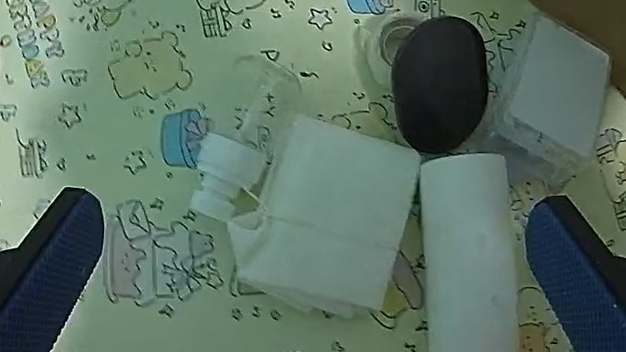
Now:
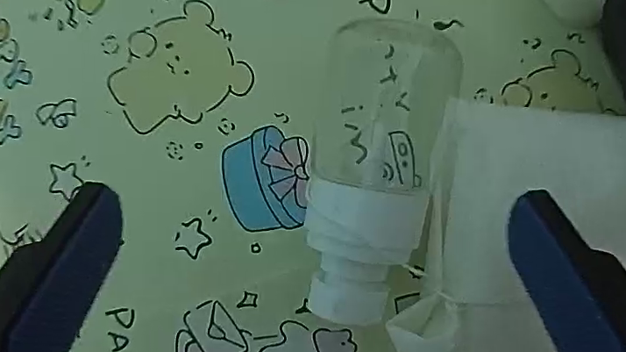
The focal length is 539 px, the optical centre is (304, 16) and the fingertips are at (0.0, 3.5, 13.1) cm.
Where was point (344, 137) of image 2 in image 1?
[232, 122]
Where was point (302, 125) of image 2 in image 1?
[211, 111]
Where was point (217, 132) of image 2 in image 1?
[164, 106]
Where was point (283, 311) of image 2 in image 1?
[176, 214]
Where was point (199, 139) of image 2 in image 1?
[153, 108]
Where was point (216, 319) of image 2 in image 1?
[136, 212]
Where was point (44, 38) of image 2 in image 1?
[76, 32]
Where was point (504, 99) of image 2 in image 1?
[331, 121]
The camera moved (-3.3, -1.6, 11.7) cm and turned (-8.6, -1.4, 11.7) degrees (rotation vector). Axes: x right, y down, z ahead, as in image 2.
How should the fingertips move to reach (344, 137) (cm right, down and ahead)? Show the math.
In image 1: (232, 122)
Lens distortion: small
Without the rotation = (232, 122) rotated by (8.6, 1.4, -11.7) degrees = (261, 51)
Parallax in y = 51 - 137 = -86 px
Pixels from centre = 51 - 16 = 35 px
Depth = (focal length * move down - pixels from centre * move ahead) / parallax = (539 * (-1.6) - 35 * 11.7) / (-86) = (-862.4 - 409.5) / (-86) = -1271.9 / (-86) = 14.8 cm
Right of the camera = (x - centre x) * depth / focal length = (344 - 304) * 14.8 / 539 = 1.1 cm
Down from the camera = (y - centre y) * depth / focal length = (137 - 16) * 14.8 / 539 = 3.3 cm
From the fingertips = (right, down, depth) - fingertips = (1.1, 3.3, 14.8) - (0.0, 3.5, 13.1) = (1.1, -0.2, 1.7) cm
Between the fingers? no
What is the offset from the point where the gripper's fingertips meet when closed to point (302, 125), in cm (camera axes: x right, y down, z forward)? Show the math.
In image 1: (211, 111)
Lens distortion: small
Without the rotation = (211, 111) rotated by (8.6, 1.4, -11.7) degrees = (239, 45)
Parallax in y = 45 - 125 = -80 px
Pixels from centre = 45 - 16 = 29 px
Depth = (focal length * move down - pixels from centre * move ahead) / parallax = (539 * (-1.6) - 29 * 11.7) / (-80) = (-862.4 - 339.3) / (-80) = -1201.7 / (-80) = 15.0 cm
Right of the camera = (x - centre x) * depth / focal length = (302 - 304) * 15.0 / 539 = -0.1 cm
Down from the camera = (y - centre y) * depth / focal length = (125 - 16) * 15.0 / 539 = 3.0 cm
From the fingertips = (right, down, depth) - fingertips = (-0.1, 3.0, 15.0) - (0.0, 3.5, 13.1) = (-0.1, -0.5, 1.9) cm
Between the fingers? no
